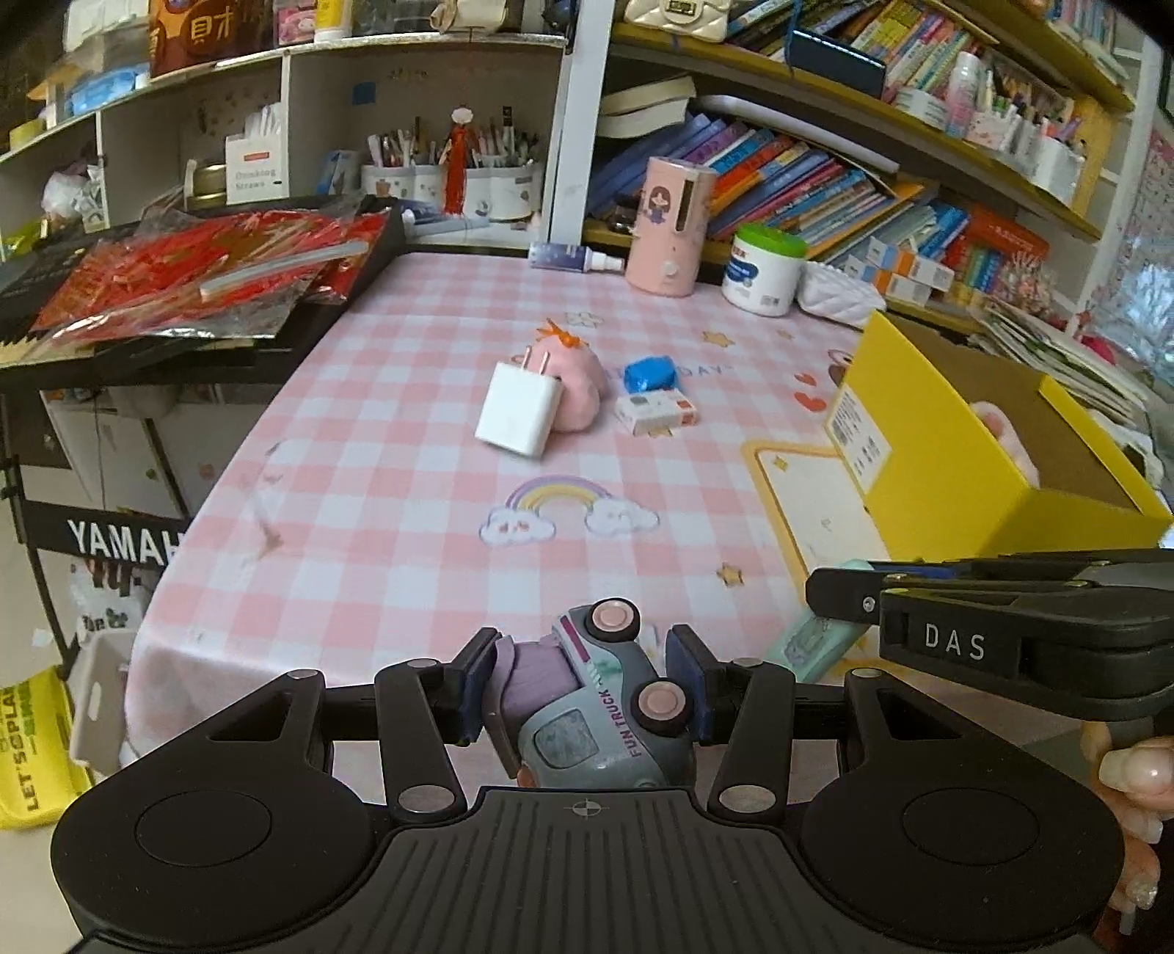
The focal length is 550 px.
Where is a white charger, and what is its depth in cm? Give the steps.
Location: (519, 405)
Endpoints: (488, 388), (555, 410)
Size in the image = √((555 - 488)² + (410 - 388)²) = 71 px
Physical size ≈ 4.6 cm
Distance from the camera = focal length · physical size / size in the image = 550 · 4.6 / 71 = 35.6 cm
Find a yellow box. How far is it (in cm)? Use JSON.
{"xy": [939, 488], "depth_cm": 28.8}
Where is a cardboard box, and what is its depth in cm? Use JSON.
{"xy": [894, 260], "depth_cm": 68.1}
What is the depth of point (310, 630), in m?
0.239
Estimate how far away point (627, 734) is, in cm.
10.6
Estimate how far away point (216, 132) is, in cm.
67.7
